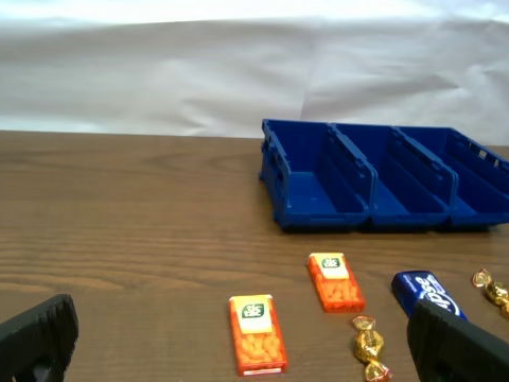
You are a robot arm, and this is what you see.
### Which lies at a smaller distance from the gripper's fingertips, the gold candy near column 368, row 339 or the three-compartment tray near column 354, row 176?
The gold candy.

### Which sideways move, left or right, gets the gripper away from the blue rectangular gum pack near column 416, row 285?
Left.

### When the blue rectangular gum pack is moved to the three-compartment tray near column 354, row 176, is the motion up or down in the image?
Up.

